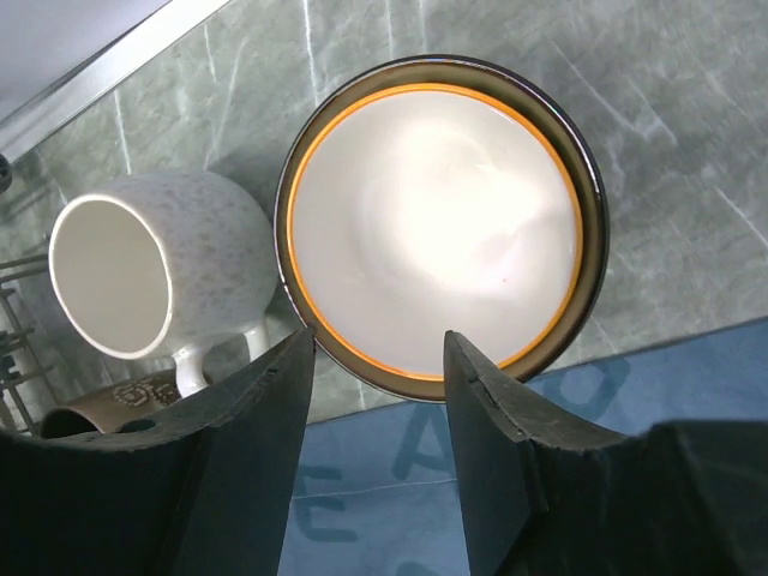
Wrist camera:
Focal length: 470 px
[request] Which side of the image centre is crowded by the white mug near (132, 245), right or left?
A: right B: left
[reply] B
[request] To keep clear of the white mug, which way should the gripper head, right or left, from the camera's view?
A: left B: right
[reply] B
